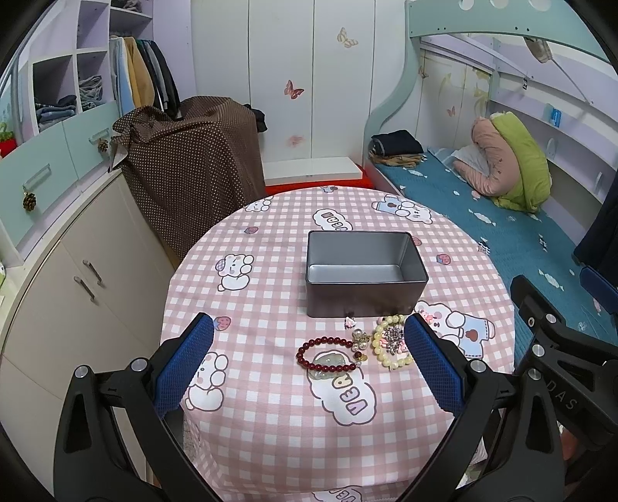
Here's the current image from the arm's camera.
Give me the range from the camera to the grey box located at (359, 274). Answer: 0.346 m
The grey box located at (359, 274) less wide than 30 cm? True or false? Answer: true
